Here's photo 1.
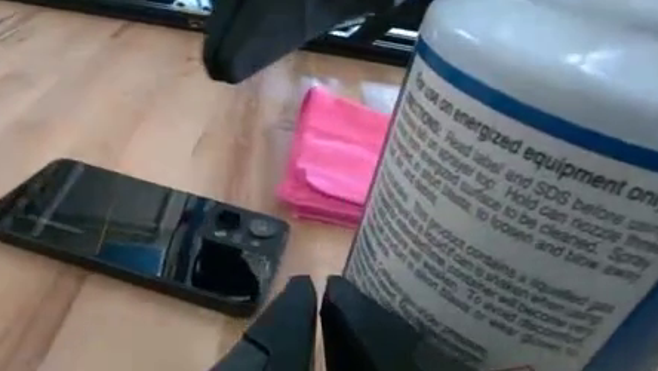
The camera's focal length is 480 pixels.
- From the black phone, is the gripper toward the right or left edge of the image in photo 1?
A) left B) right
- B) right
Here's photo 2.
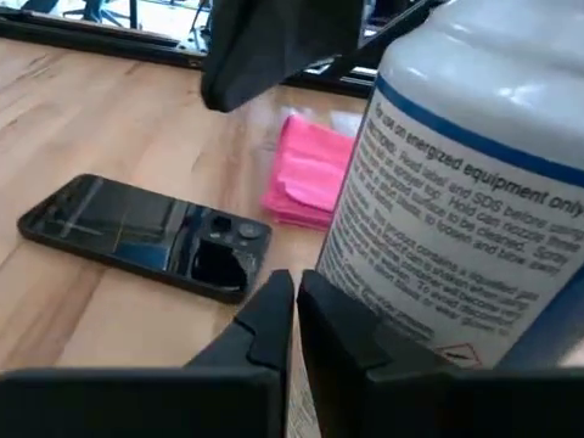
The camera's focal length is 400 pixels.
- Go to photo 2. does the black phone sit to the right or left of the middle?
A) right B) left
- B) left
